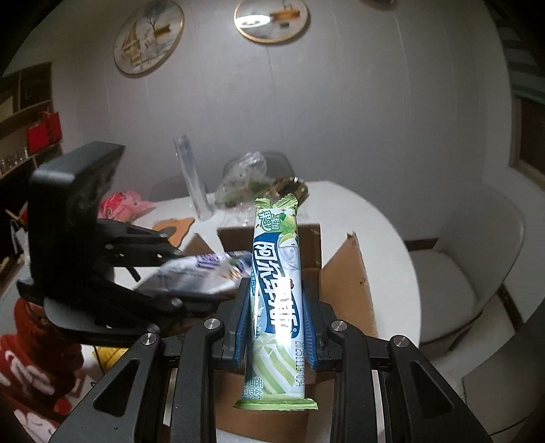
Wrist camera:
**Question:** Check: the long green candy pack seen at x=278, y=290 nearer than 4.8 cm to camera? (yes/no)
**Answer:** no

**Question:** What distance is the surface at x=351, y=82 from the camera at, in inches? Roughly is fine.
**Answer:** 36 in

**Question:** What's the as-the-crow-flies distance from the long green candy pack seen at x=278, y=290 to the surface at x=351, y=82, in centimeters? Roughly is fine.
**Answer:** 130 cm

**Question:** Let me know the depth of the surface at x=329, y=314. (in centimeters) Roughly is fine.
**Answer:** 9 cm

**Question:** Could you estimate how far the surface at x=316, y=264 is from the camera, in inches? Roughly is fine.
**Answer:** 11 in

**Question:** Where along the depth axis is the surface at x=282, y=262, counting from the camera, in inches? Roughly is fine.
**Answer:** 5 in

